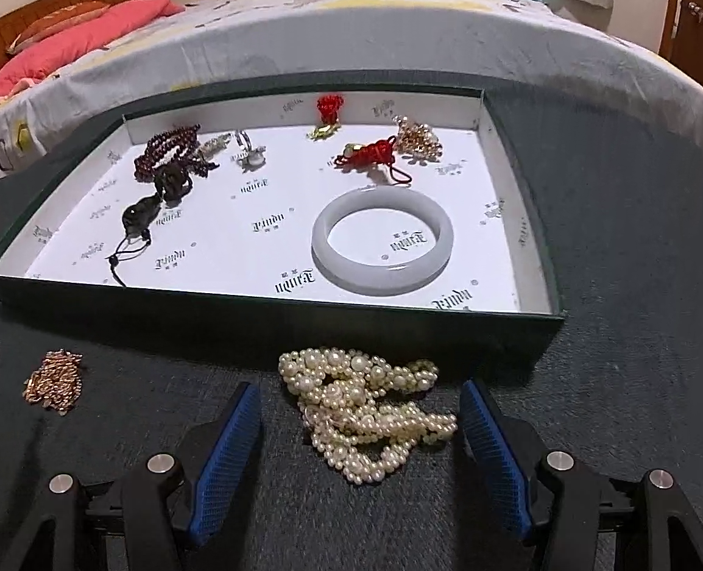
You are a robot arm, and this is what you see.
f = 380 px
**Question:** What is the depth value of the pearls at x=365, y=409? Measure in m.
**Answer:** 0.12

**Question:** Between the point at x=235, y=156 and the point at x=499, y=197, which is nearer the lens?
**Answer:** point at x=499, y=197

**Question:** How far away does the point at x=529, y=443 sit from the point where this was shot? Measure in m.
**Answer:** 0.08

